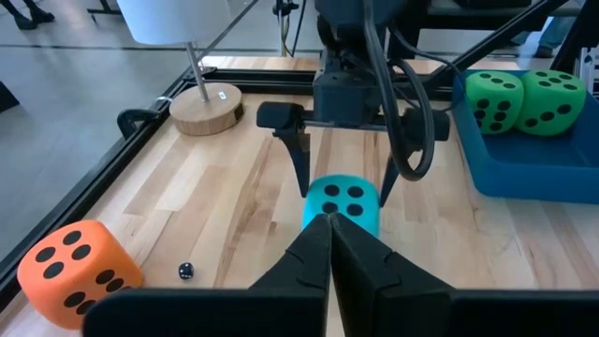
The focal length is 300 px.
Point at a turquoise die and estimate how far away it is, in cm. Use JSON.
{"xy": [343, 195], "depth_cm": 32.9}
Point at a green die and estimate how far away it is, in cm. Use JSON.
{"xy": [554, 89], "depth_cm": 45.0}
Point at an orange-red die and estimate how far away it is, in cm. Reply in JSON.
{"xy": [78, 266], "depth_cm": 28.4}
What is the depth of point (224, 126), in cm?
56.1
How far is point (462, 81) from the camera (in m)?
0.514
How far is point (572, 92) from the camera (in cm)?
44.3
